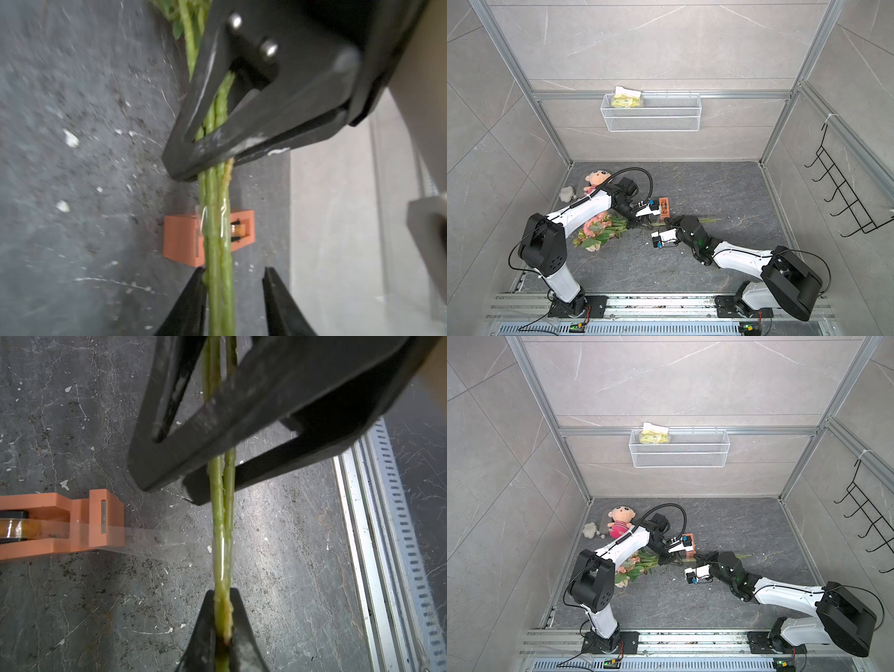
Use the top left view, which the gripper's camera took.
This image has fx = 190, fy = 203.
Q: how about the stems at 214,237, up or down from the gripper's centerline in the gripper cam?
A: Up, toward the stems at 214,237.
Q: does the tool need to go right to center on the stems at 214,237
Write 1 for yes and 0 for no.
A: 0
